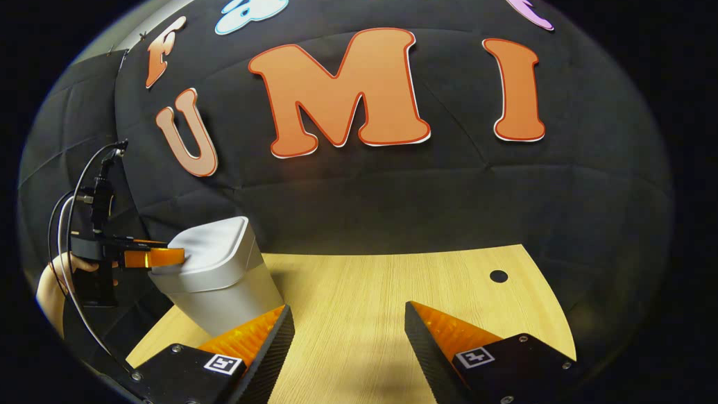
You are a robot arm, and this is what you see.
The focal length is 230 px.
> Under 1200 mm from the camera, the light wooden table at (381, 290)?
Yes.
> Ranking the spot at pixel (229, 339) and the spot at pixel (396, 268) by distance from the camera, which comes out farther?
spot at pixel (396, 268)
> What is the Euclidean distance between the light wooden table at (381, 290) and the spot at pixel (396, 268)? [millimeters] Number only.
109
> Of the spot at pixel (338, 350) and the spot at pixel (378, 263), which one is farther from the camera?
spot at pixel (378, 263)
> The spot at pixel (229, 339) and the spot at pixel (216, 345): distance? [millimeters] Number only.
9
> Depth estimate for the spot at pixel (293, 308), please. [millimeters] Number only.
555
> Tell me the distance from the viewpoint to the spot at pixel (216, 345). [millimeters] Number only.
72
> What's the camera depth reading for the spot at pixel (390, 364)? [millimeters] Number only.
370
